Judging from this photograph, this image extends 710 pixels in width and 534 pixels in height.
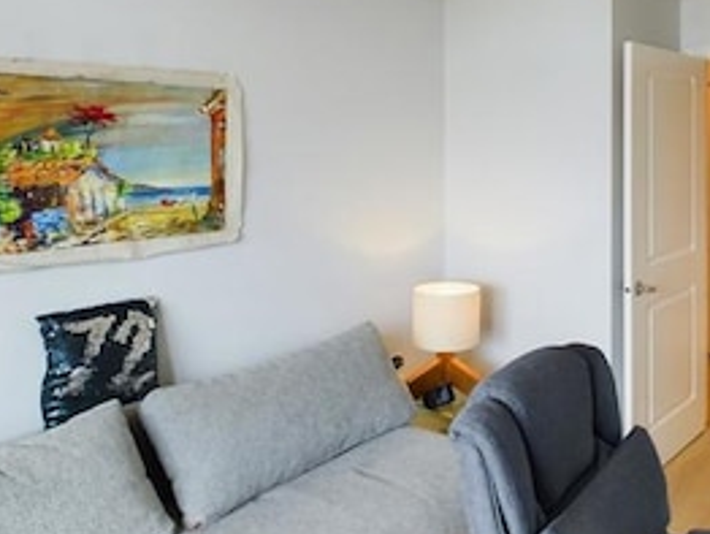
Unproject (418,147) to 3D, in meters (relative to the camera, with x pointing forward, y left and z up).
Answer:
(3.51, -0.32, 0.57)

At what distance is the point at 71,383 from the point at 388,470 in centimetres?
99

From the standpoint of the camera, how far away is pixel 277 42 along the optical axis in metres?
2.98

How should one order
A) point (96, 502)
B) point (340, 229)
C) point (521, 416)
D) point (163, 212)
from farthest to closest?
point (340, 229), point (163, 212), point (96, 502), point (521, 416)

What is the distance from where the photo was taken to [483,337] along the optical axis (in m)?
3.64

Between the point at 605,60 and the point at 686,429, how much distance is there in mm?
1888

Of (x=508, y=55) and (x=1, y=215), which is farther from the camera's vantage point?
(x=508, y=55)

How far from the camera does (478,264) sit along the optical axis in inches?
141

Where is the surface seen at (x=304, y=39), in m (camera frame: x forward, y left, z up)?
(3.05, 0.18, 0.93)

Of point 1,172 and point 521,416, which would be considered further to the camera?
point 1,172

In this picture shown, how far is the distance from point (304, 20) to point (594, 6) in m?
1.20

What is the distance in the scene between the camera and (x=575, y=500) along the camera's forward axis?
1281 mm

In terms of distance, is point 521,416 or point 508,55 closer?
point 521,416

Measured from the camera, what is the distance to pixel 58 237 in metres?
2.54

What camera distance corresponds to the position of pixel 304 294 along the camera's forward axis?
10.4 ft

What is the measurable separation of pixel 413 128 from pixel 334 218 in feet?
1.98

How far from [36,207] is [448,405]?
1.84 m

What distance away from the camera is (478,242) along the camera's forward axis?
357cm

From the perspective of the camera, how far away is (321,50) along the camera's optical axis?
10.2 ft

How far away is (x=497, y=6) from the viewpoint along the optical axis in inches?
131

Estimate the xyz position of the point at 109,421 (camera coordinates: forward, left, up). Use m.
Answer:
(2.43, 0.65, -0.42)

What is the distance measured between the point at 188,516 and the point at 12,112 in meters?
1.27

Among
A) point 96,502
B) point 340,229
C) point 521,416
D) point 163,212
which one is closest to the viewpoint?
point 521,416
